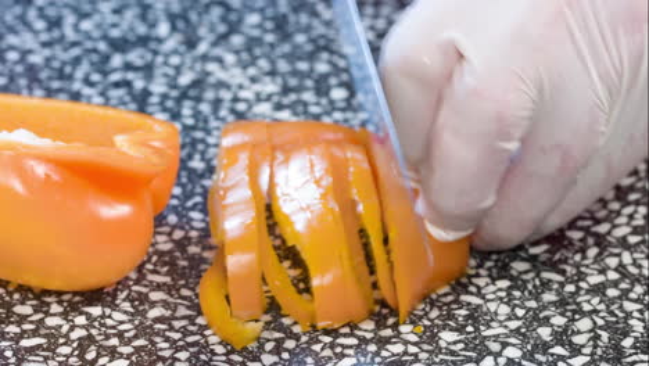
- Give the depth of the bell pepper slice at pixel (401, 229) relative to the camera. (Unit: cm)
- About 49 cm
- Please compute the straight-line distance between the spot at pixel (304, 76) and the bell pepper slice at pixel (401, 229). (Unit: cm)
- About 13 cm
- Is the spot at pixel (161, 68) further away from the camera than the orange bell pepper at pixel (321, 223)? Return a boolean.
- True
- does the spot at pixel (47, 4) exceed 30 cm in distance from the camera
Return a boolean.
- True
